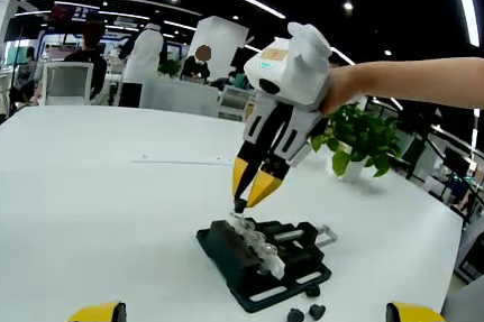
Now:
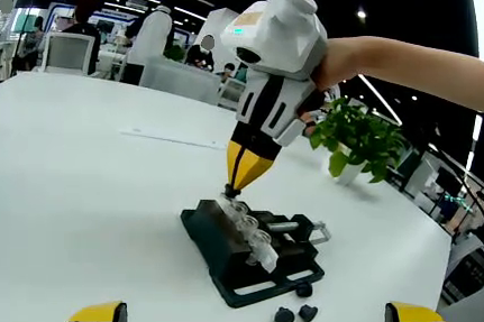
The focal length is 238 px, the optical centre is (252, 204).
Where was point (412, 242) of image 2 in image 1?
[421, 231]
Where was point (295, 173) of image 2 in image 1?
[300, 176]
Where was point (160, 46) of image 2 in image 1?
[154, 62]
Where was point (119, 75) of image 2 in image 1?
[117, 96]
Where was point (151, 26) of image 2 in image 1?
[143, 44]
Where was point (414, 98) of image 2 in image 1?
hidden
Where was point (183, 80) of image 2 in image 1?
[182, 94]
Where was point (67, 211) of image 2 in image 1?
[94, 244]
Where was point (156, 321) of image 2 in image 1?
out of view
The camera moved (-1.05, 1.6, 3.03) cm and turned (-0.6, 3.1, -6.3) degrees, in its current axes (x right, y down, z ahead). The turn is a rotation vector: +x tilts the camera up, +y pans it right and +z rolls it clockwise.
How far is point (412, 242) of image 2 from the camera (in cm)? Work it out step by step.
Match in image 1: (421, 231)
Lens distortion: too large to triangulate
Estimated depth ≈ 64.6 cm
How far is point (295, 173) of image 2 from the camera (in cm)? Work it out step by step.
Match in image 1: (300, 176)
Lens distortion: small
Corrected for the turn = (300, 176) rotated by (0.6, -3.1, 6.3) degrees = (290, 178)
Disparity in x = 290 - 295 = -5 px, too small to triangulate
Estimated depth ≈ 66.7 cm
